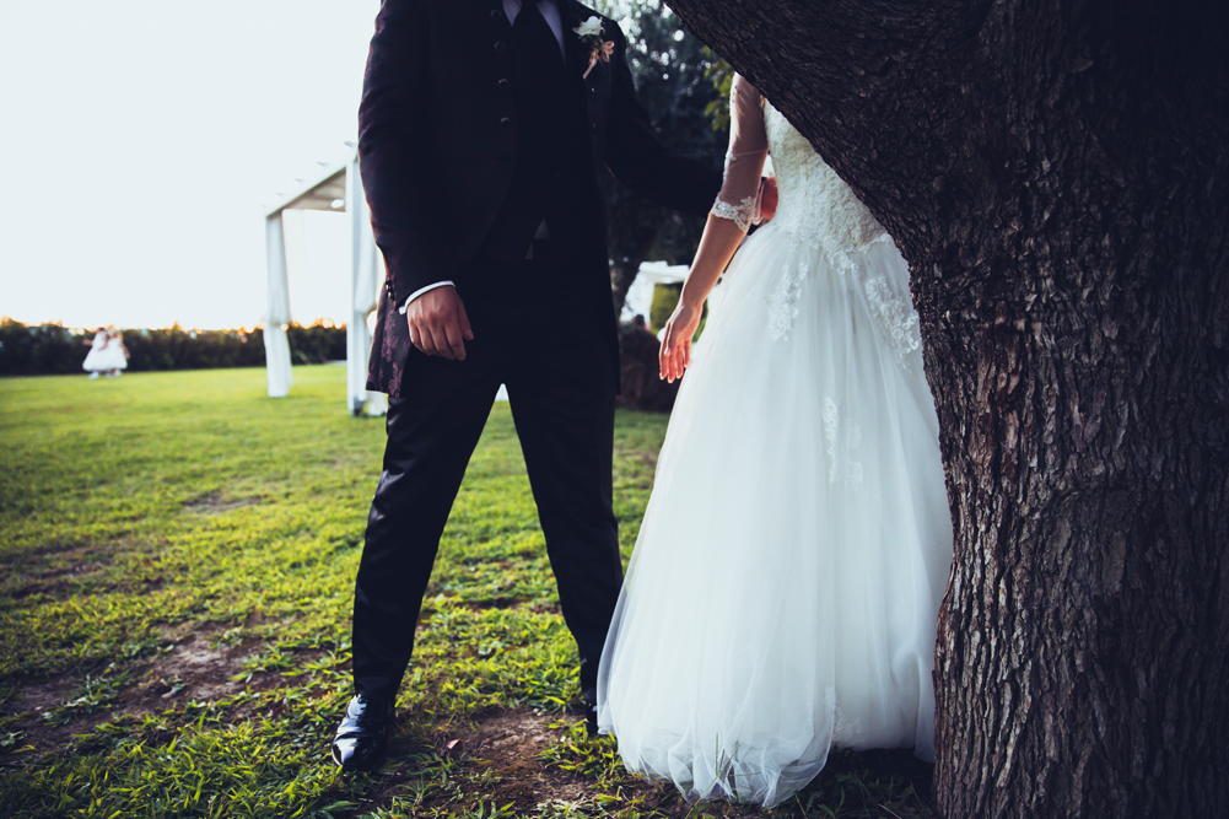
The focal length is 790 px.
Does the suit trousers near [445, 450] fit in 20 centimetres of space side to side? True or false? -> false
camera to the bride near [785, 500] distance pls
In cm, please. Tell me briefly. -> The depth of the bride near [785, 500] is 145.3 centimetres.
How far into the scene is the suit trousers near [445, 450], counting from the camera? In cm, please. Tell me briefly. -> Looking through the camera, the suit trousers near [445, 450] is about 159.9 centimetres away.
